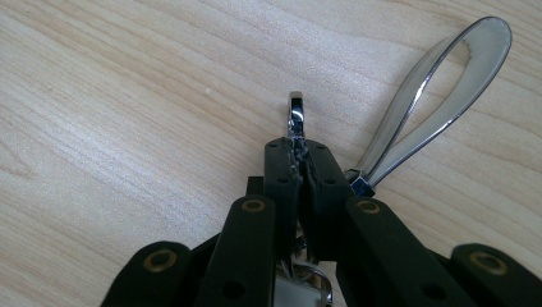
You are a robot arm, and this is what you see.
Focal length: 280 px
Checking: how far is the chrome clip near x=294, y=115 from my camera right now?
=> The chrome clip near x=294, y=115 sits about 97 mm away.
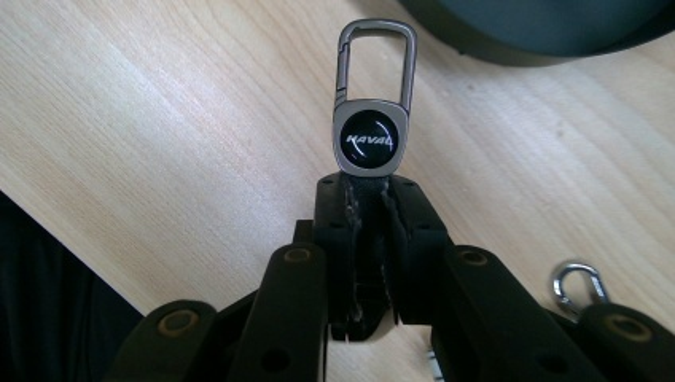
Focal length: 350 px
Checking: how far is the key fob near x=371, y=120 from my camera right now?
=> The key fob near x=371, y=120 sits about 82 mm away.
